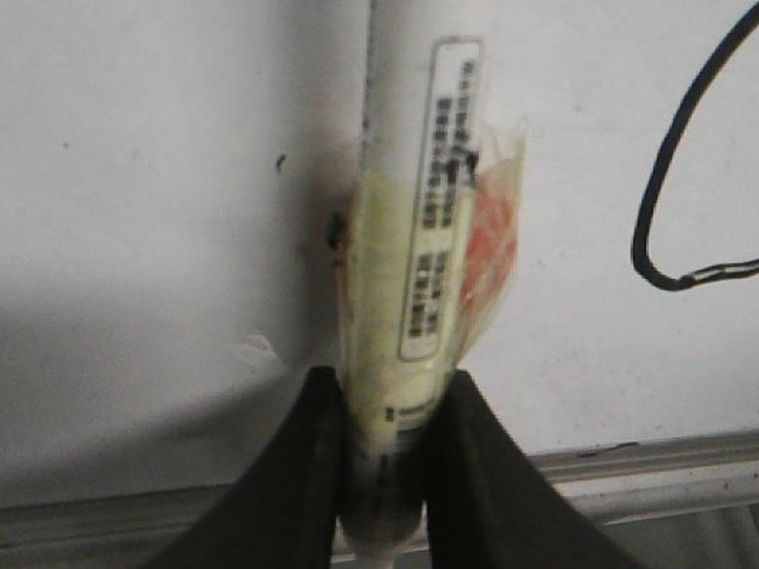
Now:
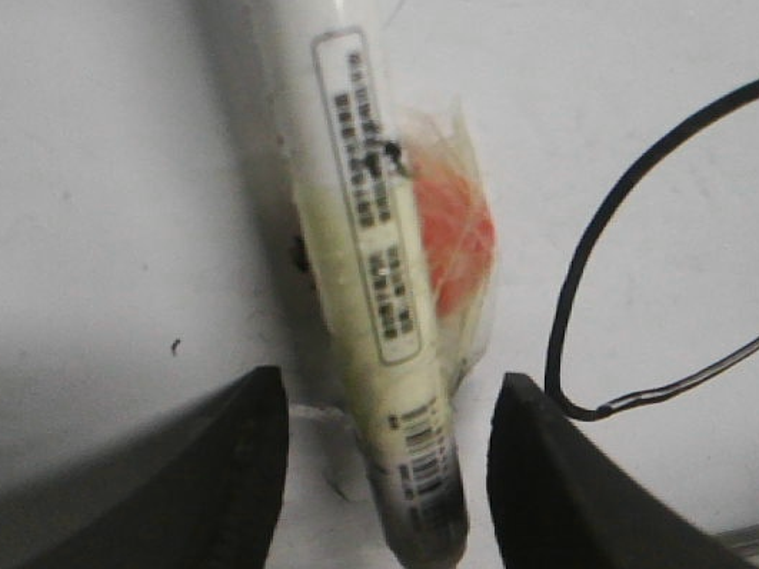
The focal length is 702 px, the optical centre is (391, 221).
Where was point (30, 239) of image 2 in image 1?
[152, 36]
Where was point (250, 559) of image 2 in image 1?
on the gripper
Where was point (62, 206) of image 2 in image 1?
[185, 3]
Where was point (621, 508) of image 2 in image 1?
on the gripper
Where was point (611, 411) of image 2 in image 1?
[693, 282]
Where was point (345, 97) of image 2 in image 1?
moved
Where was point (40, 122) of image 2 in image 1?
out of view
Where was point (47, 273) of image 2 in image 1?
[166, 76]
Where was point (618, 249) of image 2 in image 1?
[721, 107]
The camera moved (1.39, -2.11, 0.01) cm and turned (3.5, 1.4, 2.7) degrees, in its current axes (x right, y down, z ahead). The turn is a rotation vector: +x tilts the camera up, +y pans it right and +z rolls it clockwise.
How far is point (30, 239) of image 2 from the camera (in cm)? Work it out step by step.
In image 1: (152, 36)
Lens distortion: small
With the camera's turn undone = (152, 36) rotated by (-3.5, -1.4, -2.7) degrees = (129, 92)
Shift in y = 92 - 239 = -147 px
Pixels from centre = 92 - 221 = -129 px
Depth = (focal length * move down - pixels from centre * move ahead) / shift = (702 * (-2.11) - (-129) * 0.01) / (-147) = (-1481.22 - (-1.29)) / (-147) = -1479.93 / (-147) = 10.1 cm
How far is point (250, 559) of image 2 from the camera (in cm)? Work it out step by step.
In image 1: it moves with the camera, so can't triangulate
Depth by eye: about 8.9 cm
